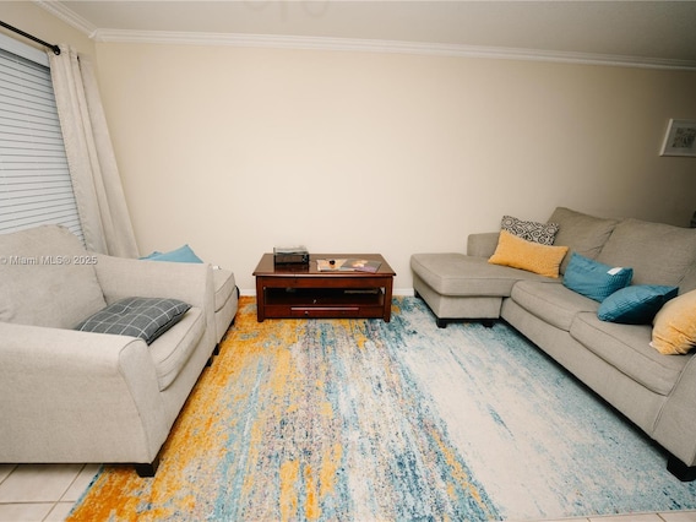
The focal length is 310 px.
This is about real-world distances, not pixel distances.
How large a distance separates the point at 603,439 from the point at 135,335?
2.40 m

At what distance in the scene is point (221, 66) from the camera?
2.70 metres

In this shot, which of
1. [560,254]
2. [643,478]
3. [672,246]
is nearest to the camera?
[643,478]

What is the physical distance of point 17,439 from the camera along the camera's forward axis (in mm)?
1186

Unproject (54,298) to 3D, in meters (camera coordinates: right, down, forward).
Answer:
(-1.46, 0.18, 1.47)

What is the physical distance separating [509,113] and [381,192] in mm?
1429

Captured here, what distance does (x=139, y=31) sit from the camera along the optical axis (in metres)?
2.54

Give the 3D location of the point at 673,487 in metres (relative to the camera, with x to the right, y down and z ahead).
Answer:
(1.42, 0.99, 1.45)

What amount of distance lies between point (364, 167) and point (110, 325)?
2411mm

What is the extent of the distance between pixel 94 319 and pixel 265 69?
2.42 metres

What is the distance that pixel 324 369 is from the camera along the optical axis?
83.5 inches

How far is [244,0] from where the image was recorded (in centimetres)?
207

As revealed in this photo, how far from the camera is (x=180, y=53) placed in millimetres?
2643

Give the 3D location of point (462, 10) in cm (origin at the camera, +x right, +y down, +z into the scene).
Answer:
(79, -175, 222)

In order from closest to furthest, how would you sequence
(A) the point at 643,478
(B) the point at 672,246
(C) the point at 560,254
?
(A) the point at 643,478 → (B) the point at 672,246 → (C) the point at 560,254

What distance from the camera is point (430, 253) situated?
11.0 feet

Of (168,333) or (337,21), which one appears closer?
(168,333)

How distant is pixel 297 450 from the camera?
1495mm

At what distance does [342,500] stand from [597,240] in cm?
277

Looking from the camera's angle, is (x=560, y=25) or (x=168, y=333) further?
(x=560, y=25)

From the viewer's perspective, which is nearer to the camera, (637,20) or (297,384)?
(297,384)

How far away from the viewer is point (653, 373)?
5.16ft

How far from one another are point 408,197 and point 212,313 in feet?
7.05
